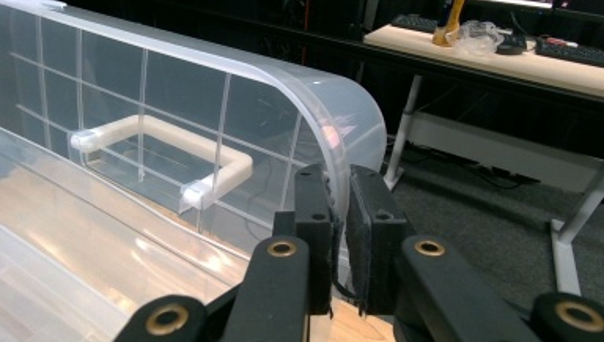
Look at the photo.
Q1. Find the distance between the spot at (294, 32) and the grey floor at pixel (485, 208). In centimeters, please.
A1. approximately 116.0 cm

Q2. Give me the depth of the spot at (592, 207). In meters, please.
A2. approximately 1.247 m

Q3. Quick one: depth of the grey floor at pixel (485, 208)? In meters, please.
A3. approximately 1.536 m

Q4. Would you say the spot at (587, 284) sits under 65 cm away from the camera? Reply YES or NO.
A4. NO

